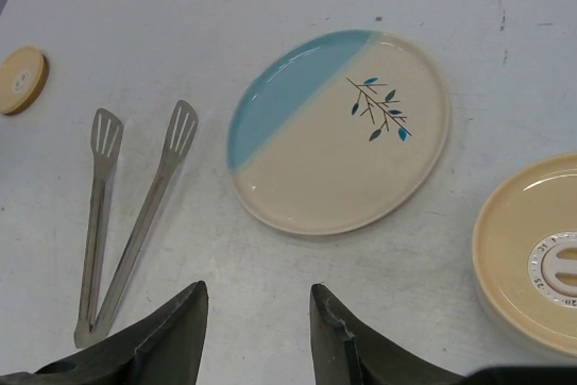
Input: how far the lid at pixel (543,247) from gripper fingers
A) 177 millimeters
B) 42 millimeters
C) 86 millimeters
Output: A) 177 millimeters
